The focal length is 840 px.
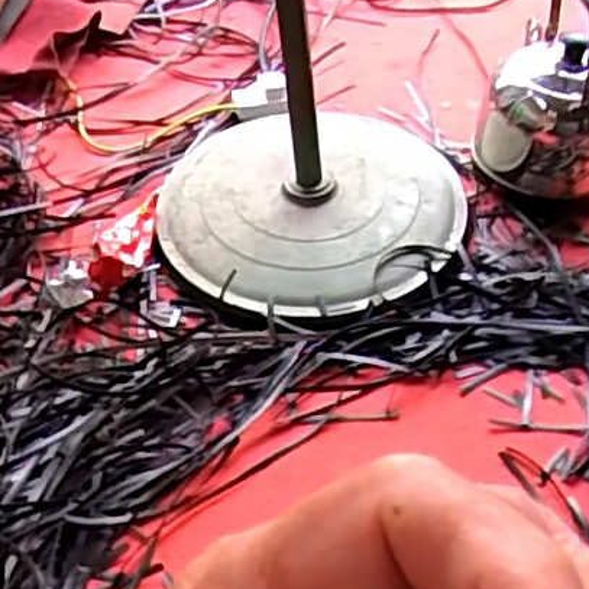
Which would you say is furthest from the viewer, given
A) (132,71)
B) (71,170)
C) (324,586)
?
(132,71)

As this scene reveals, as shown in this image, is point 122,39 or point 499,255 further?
point 122,39

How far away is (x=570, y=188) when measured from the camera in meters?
1.23

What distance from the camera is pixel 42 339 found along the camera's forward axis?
1.05 m

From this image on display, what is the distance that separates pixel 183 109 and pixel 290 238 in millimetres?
401

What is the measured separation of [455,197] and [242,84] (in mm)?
455

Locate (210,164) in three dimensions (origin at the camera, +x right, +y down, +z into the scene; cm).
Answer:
(-12.6, -19.5, 125.6)

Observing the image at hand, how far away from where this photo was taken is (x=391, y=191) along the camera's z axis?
118.7 centimetres

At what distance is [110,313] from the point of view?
1.09 metres

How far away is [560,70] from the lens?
45.32 inches

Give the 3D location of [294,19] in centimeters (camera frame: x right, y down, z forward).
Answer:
(0.0, -29.5, 89.1)

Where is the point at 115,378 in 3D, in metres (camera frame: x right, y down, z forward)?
(-0.210, 0.098, 0.993)

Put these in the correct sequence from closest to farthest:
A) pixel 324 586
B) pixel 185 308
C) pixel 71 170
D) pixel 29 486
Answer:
1. pixel 324 586
2. pixel 29 486
3. pixel 185 308
4. pixel 71 170

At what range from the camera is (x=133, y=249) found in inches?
42.76

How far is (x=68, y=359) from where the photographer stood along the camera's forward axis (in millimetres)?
1024

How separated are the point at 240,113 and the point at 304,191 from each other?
254 mm

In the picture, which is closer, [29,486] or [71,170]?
[29,486]

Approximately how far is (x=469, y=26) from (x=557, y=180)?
0.67 meters

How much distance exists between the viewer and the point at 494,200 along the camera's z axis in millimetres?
1228

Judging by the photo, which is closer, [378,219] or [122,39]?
[378,219]

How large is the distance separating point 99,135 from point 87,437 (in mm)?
609

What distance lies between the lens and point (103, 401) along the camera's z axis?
3.195 feet

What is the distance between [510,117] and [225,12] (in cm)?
71.0
